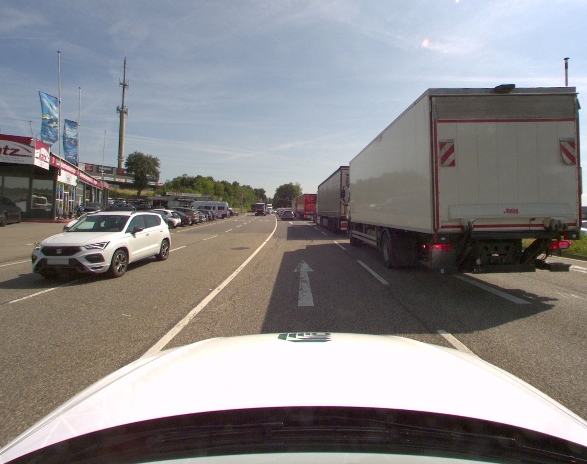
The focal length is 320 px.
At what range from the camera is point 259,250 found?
12549mm

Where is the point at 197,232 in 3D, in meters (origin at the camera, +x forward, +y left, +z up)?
(23.48, 6.86, 0.01)

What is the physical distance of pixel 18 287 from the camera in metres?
7.02

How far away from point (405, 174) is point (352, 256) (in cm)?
463

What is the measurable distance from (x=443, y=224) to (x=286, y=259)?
18.1 ft

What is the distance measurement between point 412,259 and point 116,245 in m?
7.45

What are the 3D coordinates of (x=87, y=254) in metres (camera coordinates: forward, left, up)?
(8.09, 5.02, -0.52)

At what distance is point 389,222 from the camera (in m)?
8.13

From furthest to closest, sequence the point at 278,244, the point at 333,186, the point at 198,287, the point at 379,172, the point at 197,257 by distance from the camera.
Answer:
1. the point at 333,186
2. the point at 278,244
3. the point at 197,257
4. the point at 379,172
5. the point at 198,287

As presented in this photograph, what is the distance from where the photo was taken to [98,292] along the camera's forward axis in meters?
6.34

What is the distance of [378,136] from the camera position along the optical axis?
8794 mm

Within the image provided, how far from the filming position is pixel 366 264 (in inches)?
365

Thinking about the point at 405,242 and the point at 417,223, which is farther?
the point at 405,242

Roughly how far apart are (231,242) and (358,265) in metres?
8.78

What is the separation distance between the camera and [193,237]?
62.8ft

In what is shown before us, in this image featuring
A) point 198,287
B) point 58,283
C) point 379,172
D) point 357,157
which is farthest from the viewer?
point 357,157

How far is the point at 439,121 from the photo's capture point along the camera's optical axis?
5071 millimetres

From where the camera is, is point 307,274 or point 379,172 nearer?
point 307,274

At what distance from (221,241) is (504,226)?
44.3ft

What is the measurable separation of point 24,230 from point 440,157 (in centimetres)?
2178

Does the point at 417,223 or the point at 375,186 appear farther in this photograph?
the point at 375,186

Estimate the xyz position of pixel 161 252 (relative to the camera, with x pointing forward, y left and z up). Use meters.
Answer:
(10.24, 4.09, -0.61)

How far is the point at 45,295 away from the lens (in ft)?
20.6
